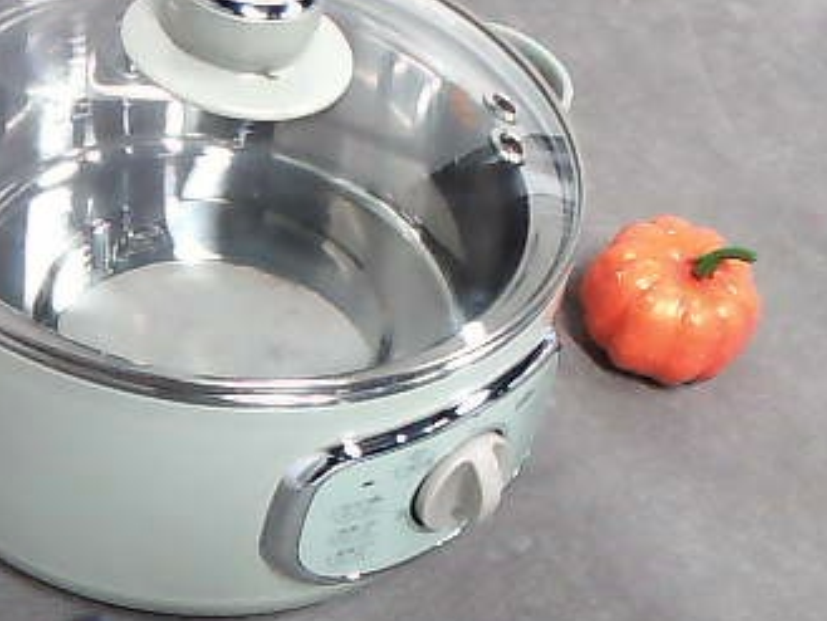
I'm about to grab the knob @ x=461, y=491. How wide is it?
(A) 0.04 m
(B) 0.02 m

(A) 0.04 m

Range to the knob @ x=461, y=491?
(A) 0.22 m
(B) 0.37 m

(B) 0.37 m

